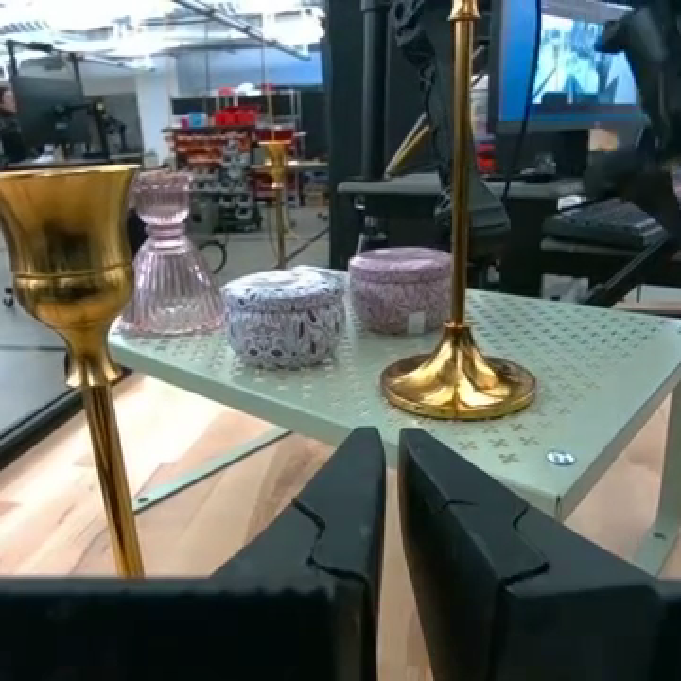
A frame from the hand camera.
Which way, and how far, should the hand shift sideways to be centered on the gold candlestick near (74, 265)? Measure in millimetres. To be in line with the gold candlestick near (74, 265), the fingertips should slide 64 mm left.
How far forward, along the gripper's axis, is the gold candlestick near (74, 265) from the tips of the jaws? Measure in millimetres. Along where the gripper points, the separation between its tips and the gold candlestick near (74, 265) is 29 mm.
